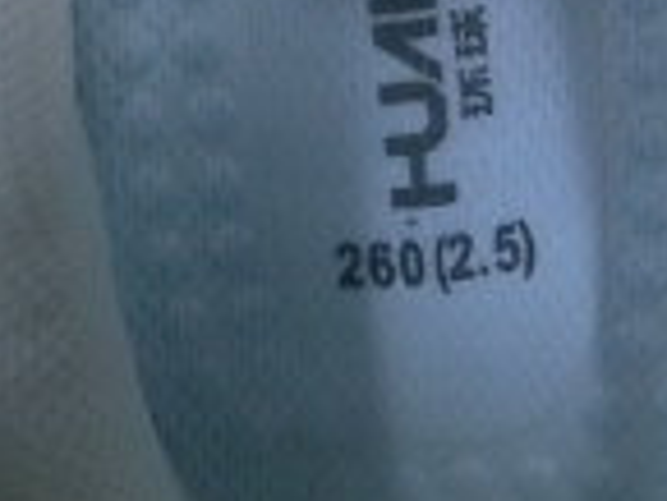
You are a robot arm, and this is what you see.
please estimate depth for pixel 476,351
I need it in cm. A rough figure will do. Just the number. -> 11
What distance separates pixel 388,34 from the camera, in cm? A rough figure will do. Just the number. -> 10
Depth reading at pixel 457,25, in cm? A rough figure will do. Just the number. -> 10
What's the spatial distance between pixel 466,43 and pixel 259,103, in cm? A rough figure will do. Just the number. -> 2
